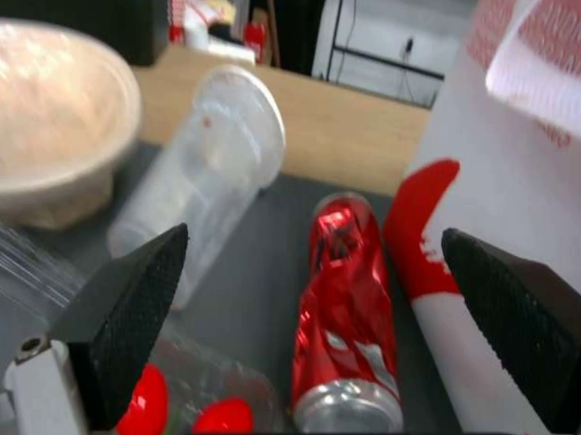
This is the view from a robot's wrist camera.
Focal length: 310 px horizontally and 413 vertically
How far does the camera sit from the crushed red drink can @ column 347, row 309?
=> 18.3 centimeters
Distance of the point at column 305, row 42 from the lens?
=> 241.6 centimeters
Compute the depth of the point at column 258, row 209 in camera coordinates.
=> 29.3 centimeters
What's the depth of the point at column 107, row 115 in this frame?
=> 25.3 centimeters
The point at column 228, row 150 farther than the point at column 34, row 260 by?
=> 5.1 centimeters
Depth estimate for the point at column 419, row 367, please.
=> 22.2 centimeters
